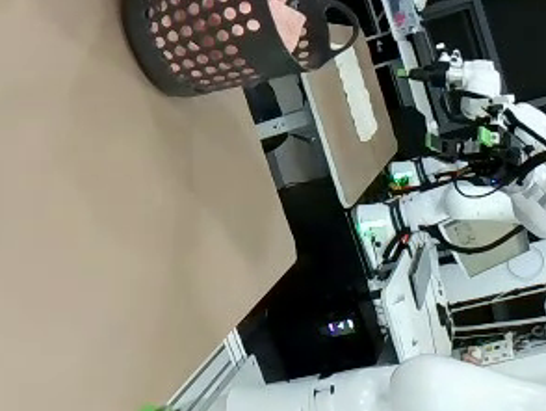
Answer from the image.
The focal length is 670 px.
**Could you estimate how far the surface at (192, 333) is from the camera in cm? Return JSON.**
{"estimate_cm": 79}

**Tell me how far into the scene the surface at (340, 311) sits, measured from the camera. I need it in cm. Return JSON.**
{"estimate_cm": 258}

**Can you tell how far the surface at (370, 272) is from the camera in cm? Return JSON.**
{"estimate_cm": 205}

**Between the surface at (192, 333) and the surface at (320, 129), what's the distance in cm? Return JSON.**
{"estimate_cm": 123}

**Please give distance of the surface at (370, 272) from the surface at (298, 118). I need it in cm. Return JSON.**
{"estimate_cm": 52}

**please estimate depth for the surface at (298, 118)
I need it in cm. Return JSON.**
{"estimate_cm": 201}

